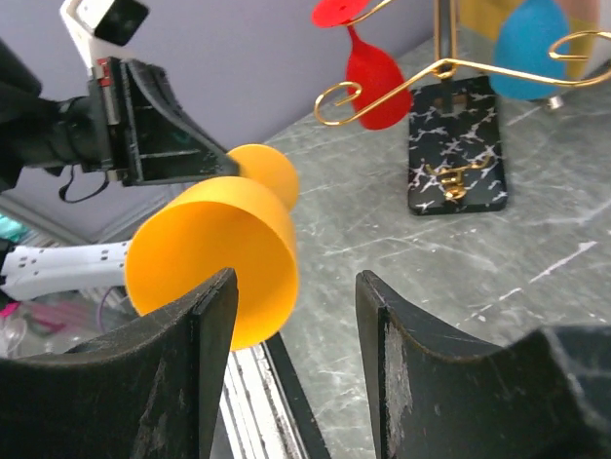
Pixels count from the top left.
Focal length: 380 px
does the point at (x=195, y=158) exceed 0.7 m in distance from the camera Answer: no
